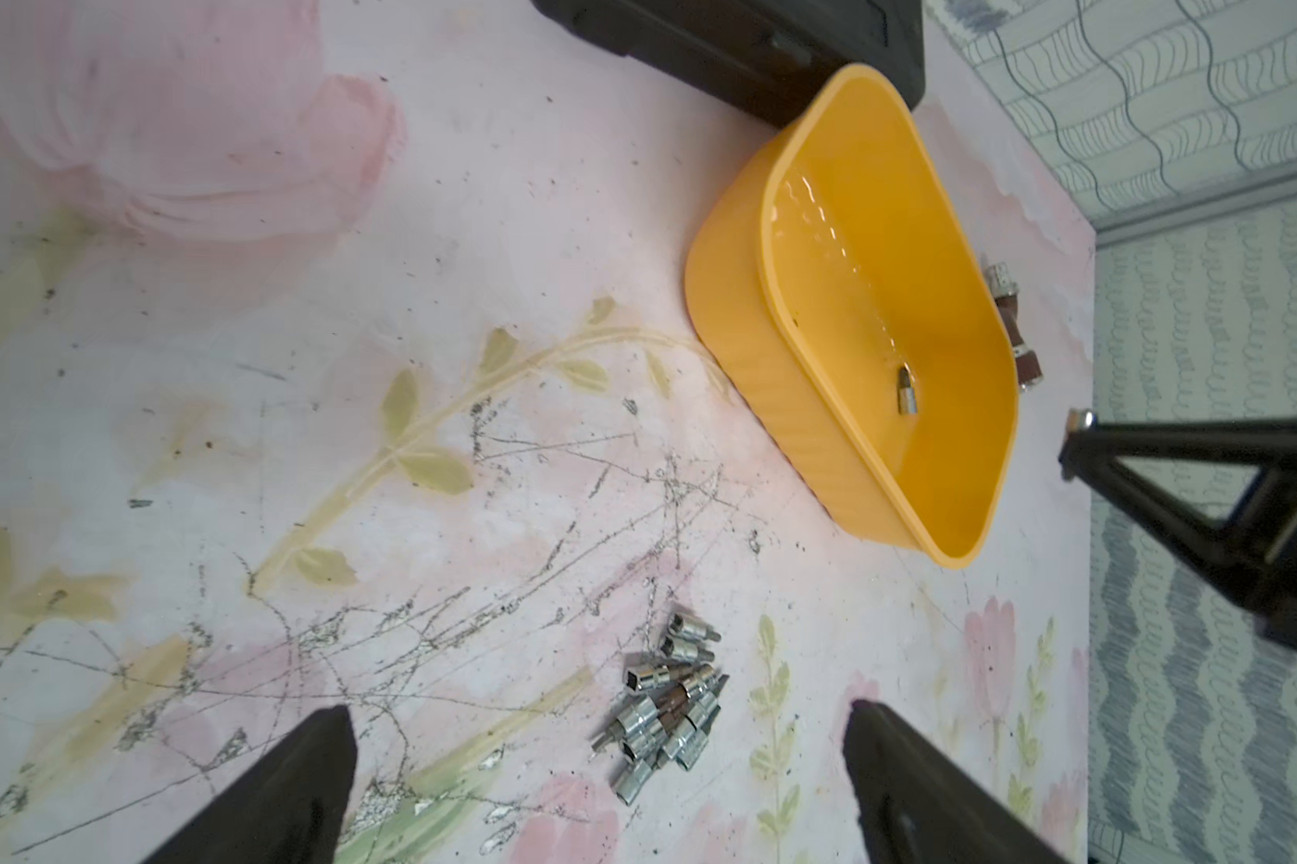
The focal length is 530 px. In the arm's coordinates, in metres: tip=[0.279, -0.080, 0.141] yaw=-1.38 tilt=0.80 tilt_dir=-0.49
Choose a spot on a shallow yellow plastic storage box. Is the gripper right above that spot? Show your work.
Shallow yellow plastic storage box: pixel (835, 281)
Going straight down, the gripper lands at: (422, 618)
Error right in the image ~ 0.257 m
Error up in the image ~ 0.176 m
Image right, in the arm's axes = (cos(yaw), sin(yaw)) = (cos(-1.38), sin(-1.38)) = (0.190, -0.982)
Image up, in the arm's axes = (-sin(yaw), cos(yaw)) = (0.982, 0.190)
Move = error right * image right + error up * image up = 0.257 * (0.190, -0.982) + 0.176 * (0.982, 0.190) = (0.222, -0.219) m
Goal = tip + move = (0.279, -0.080) + (0.222, -0.219) = (0.501, -0.299) m
Distance to move = sqrt(0.222**2 + (-0.219)**2) = 0.312 m
Lined up (within 0.02 m)? 0.312 >= 0.02, so no
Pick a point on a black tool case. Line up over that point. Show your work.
Black tool case: pixel (757, 44)
Going straight down, the gripper lands at: (422, 618)
Error right in the image ~ 0.131 m
Error up in the image ~ 0.241 m
Image right, in the arm's axes = (cos(yaw), sin(yaw)) = (cos(-1.38), sin(-1.38)) = (0.190, -0.982)
Image up, in the arm's axes = (-sin(yaw), cos(yaw)) = (0.982, 0.190)
Move = error right * image right + error up * image up = 0.131 * (0.190, -0.982) + 0.241 * (0.982, 0.190) = (0.262, -0.083) m
Goal = tip + move = (0.279, -0.080) + (0.262, -0.083) = (0.541, -0.163) m
Distance to move = sqrt(0.262**2 + (-0.083)**2) = 0.275 m
Lined up before the move (within 0.02 m)? 0.275 >= 0.02, so no
